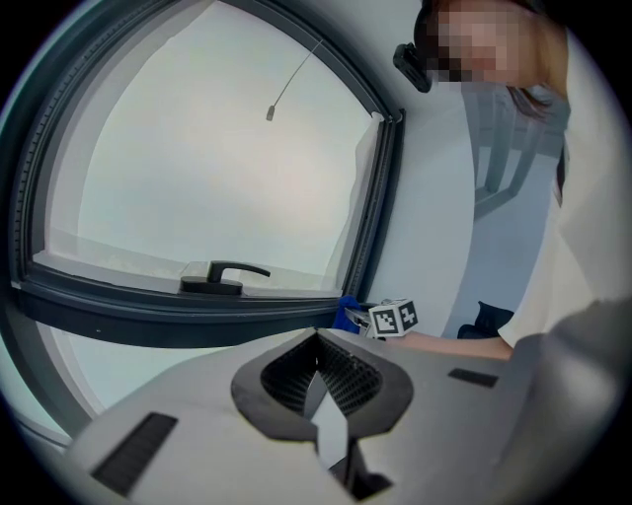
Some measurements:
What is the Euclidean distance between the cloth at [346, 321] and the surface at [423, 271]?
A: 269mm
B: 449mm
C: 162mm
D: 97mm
A

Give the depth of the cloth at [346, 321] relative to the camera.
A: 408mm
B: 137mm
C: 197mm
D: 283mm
A

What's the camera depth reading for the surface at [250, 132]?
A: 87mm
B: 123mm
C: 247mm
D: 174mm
C

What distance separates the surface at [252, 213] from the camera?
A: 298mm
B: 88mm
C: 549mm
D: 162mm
A

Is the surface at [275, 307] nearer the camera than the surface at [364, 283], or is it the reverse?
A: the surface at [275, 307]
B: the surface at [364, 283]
A

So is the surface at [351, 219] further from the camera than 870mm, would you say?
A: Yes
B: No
B

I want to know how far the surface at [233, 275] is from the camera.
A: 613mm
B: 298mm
B

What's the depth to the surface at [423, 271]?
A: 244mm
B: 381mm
B

